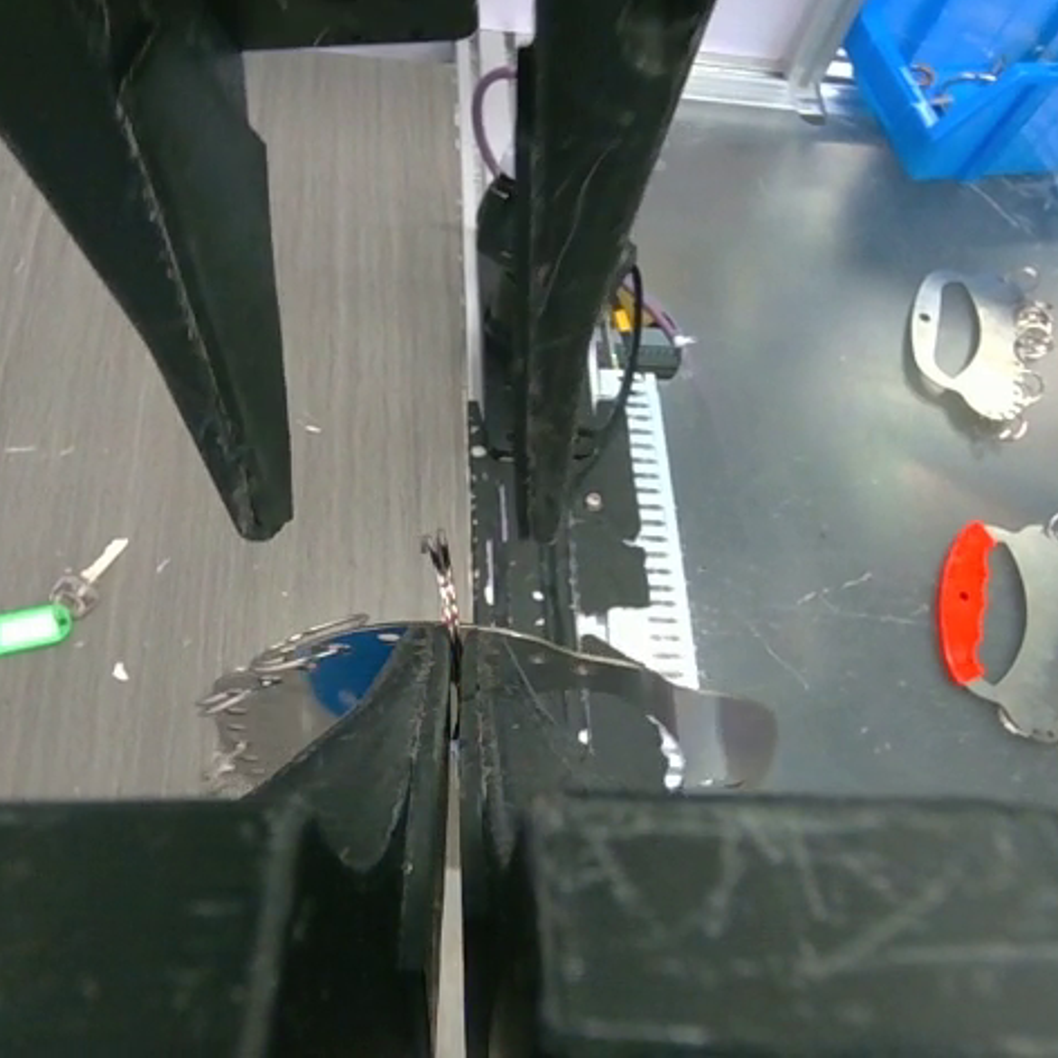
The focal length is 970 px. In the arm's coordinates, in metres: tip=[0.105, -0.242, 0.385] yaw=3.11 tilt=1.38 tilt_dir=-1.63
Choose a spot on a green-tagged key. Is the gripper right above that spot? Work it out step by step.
Green-tagged key: at (25, 630)
Going straight down, the gripper lands at: (375, 929)
Gap right in the picture ≈ -0.193 m
Gap up in the picture ≈ 0.144 m
Picture right, in the arm's axes = (cos(yaw), sin(yaw)) = (cos(3.11), sin(3.11)) = (-1.000, 0.032)
Picture up, in the arm's axes = (-sin(yaw), cos(yaw)) = (-0.032, -1.000)
Move = gap right * picture right + gap up * picture up = -0.193 * (-1.000, 0.032) + 0.144 * (-0.032, -1.000) = (0.188, -0.150) m
Goal = tip + move = (0.105, -0.242) + (0.188, -0.150) = (0.293, -0.392) m
Length of the move = sqrt(0.188^2 + (-0.150)^2) = 0.241 m
Lined up (within 0.02 m)? 0.241 >= 0.02, so no
